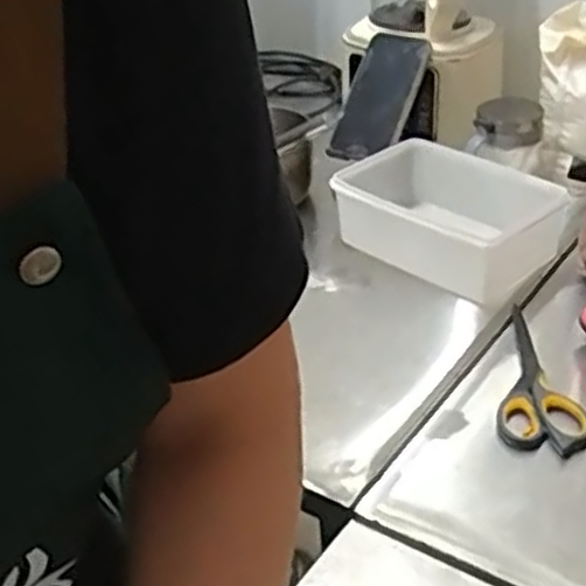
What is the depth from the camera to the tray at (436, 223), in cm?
90.6
